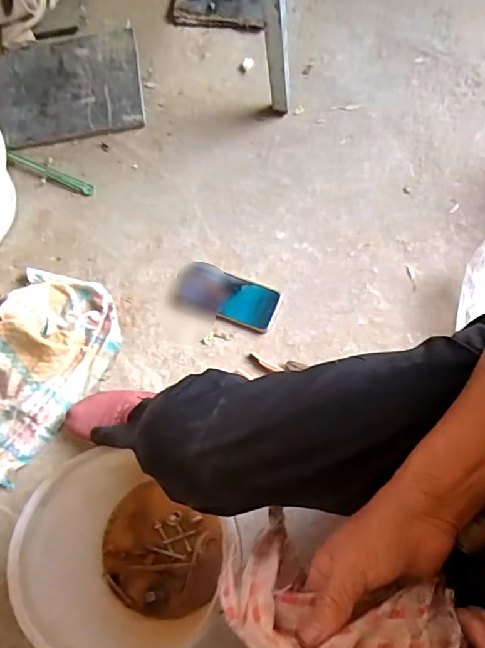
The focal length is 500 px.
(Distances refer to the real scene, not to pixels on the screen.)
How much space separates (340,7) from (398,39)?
0.450ft

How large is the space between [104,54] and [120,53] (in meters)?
0.030

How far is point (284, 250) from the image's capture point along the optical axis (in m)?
0.859

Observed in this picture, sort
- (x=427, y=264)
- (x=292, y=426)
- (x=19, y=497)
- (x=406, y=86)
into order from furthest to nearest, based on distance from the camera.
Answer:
(x=406, y=86), (x=427, y=264), (x=19, y=497), (x=292, y=426)

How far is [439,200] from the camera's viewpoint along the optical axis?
0.869 meters

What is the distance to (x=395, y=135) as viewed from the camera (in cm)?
93.2

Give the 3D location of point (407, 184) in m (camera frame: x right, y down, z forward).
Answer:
(0.291, -0.242, 0.885)

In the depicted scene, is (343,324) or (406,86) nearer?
(343,324)

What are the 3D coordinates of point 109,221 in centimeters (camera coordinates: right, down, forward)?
(-22.7, -17.4, 91.3)

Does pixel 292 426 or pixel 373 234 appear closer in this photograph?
pixel 292 426

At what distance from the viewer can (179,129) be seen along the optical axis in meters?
0.983

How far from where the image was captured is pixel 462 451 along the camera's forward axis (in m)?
0.294

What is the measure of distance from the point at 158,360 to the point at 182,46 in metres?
0.656

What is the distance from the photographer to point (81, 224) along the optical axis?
916 millimetres

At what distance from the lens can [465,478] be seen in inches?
11.45

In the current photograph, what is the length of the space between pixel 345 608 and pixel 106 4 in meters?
1.201

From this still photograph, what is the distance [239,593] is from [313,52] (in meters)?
1.024

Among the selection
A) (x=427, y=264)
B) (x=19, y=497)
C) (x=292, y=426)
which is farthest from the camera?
(x=427, y=264)

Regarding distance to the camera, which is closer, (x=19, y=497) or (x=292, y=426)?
(x=292, y=426)

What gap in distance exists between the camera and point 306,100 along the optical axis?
0.977 metres

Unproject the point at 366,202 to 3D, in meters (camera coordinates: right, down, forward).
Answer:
(0.218, -0.208, 0.880)

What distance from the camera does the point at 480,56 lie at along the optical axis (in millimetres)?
989

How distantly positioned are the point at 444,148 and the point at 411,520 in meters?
0.800
